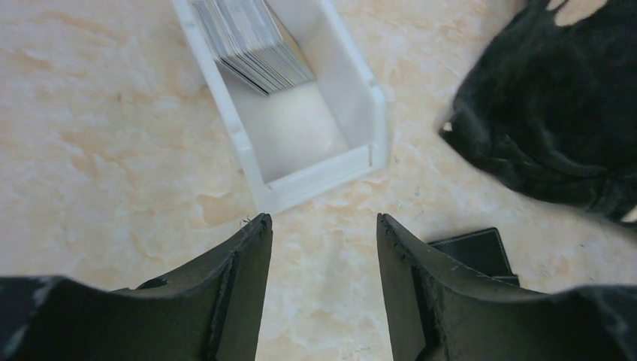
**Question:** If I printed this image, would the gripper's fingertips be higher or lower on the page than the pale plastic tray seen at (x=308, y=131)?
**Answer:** lower

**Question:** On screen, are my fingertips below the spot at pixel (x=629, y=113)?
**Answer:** yes

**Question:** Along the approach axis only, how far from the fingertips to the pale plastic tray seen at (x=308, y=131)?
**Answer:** roughly 15.7 cm

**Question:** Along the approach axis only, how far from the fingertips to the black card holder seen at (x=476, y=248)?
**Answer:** roughly 6.3 cm

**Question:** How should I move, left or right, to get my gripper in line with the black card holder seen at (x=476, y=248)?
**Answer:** right

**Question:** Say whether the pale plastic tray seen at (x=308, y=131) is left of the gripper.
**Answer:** yes

